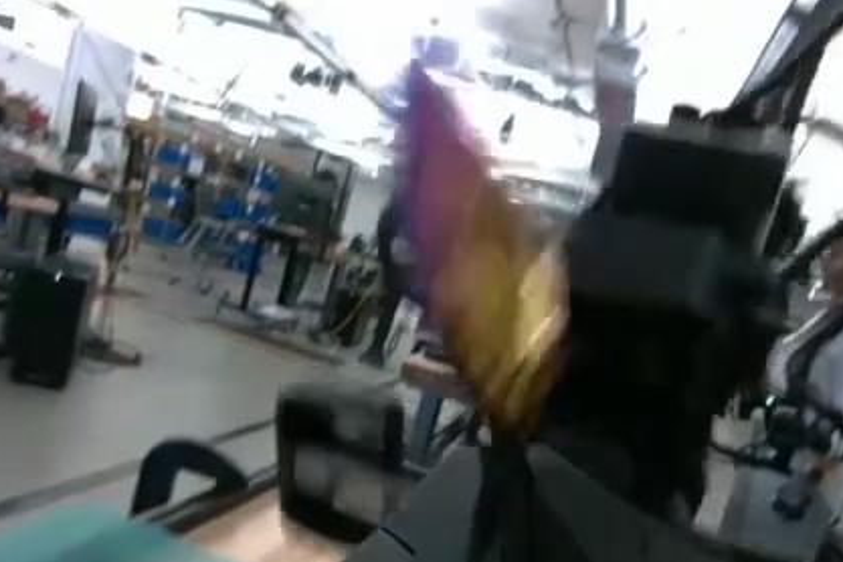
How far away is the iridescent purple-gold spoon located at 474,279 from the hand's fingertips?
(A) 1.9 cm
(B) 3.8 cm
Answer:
(B) 3.8 cm
